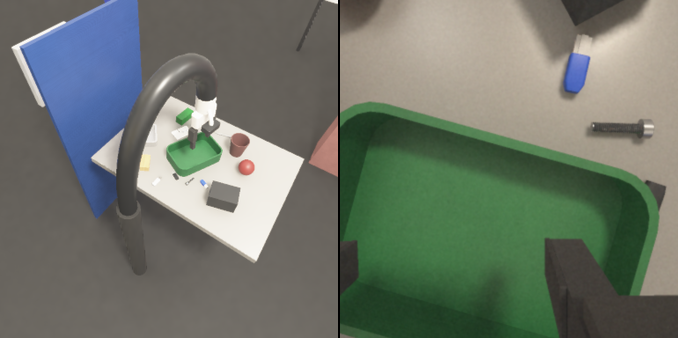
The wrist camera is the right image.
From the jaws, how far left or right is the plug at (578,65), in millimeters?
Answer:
74 mm right
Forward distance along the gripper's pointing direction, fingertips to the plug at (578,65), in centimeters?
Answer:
10.7 cm
